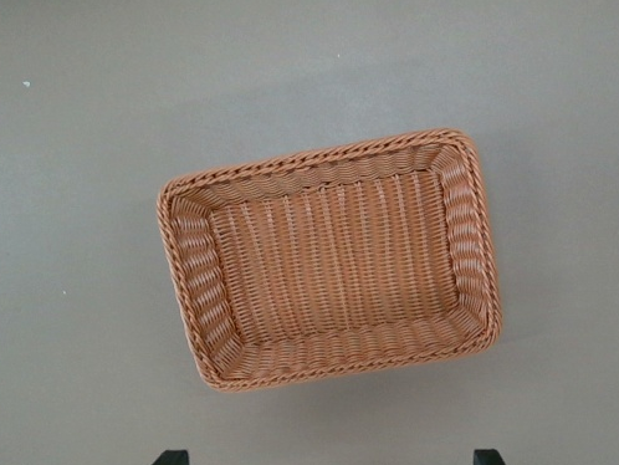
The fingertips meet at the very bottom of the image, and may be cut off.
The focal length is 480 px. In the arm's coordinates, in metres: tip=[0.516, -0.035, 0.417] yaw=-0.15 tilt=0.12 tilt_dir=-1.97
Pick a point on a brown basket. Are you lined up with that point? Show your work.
Brown basket: pixel (336, 362)
Where the gripper would land: (364, 260)
Error right in the image ≈ -0.033 m
Error up in the image ≈ -0.109 m
Image right, in the arm's axes = (cos(yaw), sin(yaw)) = (cos(-0.15), sin(-0.15)) = (0.989, -0.149)
Image up, in the arm's axes = (-sin(yaw), cos(yaw)) = (0.149, 0.989)
Move = error right × image right + error up × image up = -0.033 × (0.989, -0.149) + (-0.109) × (0.149, 0.989) = (-0.049, -0.103) m
Goal = tip + move = (0.516, -0.035) + (-0.049, -0.103) = (0.467, -0.138) m
Length of the move = √((-0.049)² + (-0.103)²) = 0.114 m
Lined up (within 0.02 m)? 0.114 ≥ 0.02, so no
